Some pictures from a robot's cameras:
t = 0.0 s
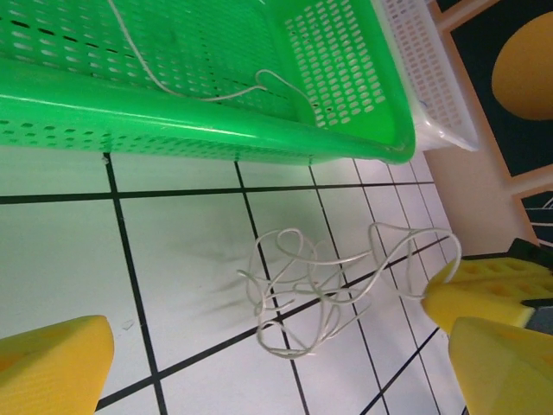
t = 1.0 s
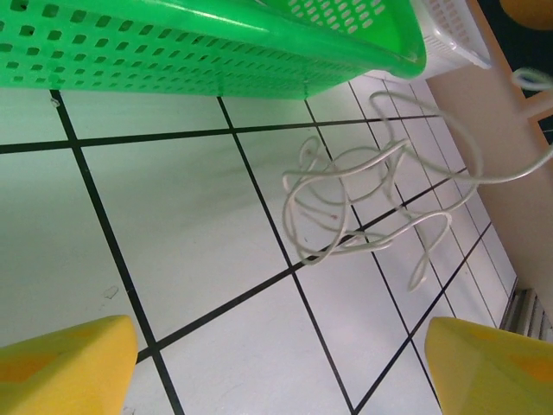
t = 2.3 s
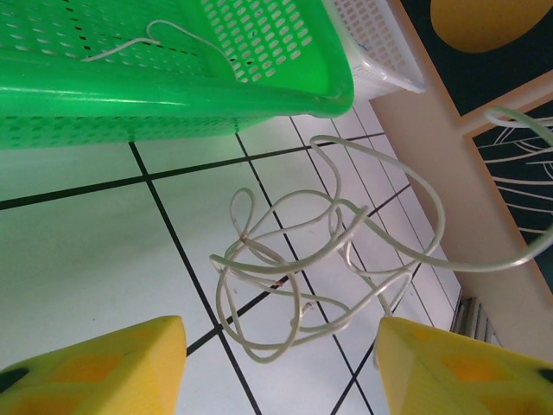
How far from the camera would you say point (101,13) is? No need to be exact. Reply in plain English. Estimated at 0.22 m.
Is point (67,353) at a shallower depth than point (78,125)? Yes.
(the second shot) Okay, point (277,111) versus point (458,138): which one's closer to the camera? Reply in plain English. I'd say point (277,111).
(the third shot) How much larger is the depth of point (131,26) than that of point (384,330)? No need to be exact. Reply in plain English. Around 0.15 m deeper.
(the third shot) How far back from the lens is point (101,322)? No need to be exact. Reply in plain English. Estimated at 0.16 m.
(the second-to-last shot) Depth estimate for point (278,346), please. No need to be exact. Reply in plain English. That's 0.20 m.
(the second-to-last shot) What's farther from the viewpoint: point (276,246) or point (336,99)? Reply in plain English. Point (336,99) is deeper.
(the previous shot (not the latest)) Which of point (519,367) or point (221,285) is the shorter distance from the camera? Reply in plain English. Pretty sure it's point (519,367).
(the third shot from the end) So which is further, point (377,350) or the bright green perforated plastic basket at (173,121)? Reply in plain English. Point (377,350), by depth.
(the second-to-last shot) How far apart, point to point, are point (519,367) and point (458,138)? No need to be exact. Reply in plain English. Looks like 0.64 m.
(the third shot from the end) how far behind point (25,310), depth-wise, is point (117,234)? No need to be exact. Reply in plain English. That's about 0.04 m.
